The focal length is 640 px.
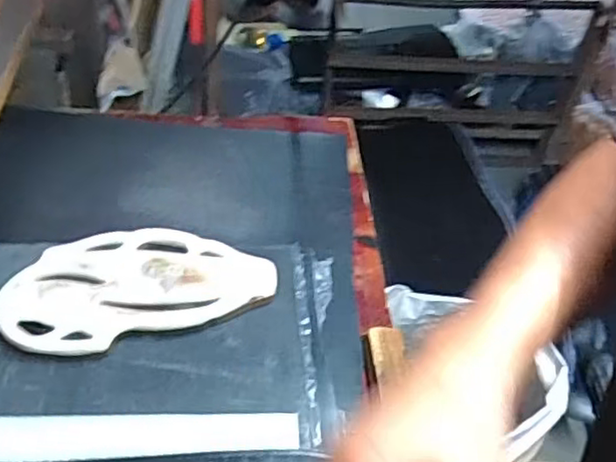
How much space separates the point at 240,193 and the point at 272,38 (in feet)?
5.524

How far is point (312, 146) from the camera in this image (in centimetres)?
80.2

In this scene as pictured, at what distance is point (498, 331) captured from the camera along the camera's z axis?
12.61 inches

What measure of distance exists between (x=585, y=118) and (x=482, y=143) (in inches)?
14.10

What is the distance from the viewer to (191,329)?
58.1 centimetres

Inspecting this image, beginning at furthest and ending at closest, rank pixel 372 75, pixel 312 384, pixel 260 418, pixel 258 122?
pixel 372 75, pixel 258 122, pixel 312 384, pixel 260 418

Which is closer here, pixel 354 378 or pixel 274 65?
pixel 354 378

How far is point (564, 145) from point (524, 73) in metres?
0.318

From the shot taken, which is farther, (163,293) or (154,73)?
(154,73)

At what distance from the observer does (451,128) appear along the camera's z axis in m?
2.082

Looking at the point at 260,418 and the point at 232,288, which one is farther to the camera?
the point at 232,288

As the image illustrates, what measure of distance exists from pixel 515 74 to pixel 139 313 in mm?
1738

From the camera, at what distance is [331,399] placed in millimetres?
551

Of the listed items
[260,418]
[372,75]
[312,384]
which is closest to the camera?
[260,418]

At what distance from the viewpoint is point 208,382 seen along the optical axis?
0.553 meters

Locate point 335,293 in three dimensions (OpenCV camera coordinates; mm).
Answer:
(27, 62, 640)

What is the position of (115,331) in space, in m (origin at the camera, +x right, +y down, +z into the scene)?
(-0.166, 0.086, 0.557)

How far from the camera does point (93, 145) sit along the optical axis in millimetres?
759

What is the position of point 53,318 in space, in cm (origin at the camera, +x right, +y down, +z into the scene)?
(-21.7, 7.5, 55.4)

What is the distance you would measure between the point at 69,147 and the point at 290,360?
1.240ft

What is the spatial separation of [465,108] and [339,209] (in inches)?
58.65

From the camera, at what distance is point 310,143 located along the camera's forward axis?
0.803m

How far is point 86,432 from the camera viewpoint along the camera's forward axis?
482 millimetres
